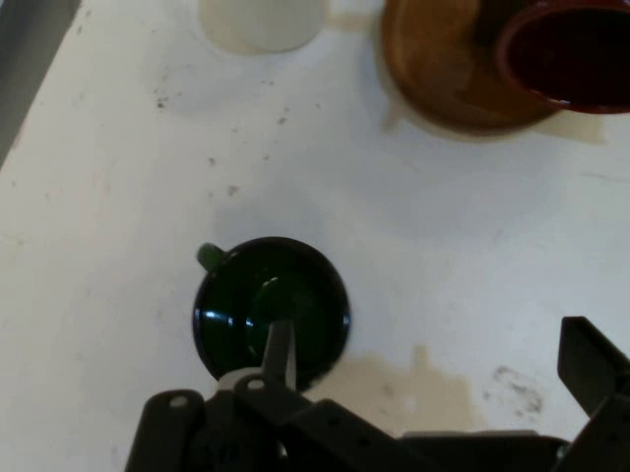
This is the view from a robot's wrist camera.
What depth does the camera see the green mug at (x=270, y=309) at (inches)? About 16.0 inches
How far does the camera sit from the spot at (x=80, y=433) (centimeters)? About 41.7 centimeters
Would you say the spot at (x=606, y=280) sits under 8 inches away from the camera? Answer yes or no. No
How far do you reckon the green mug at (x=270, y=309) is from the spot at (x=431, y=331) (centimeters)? About 10.9 centimeters
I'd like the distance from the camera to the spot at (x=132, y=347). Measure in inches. About 16.6 inches
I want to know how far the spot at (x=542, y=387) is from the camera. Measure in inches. About 14.7 inches
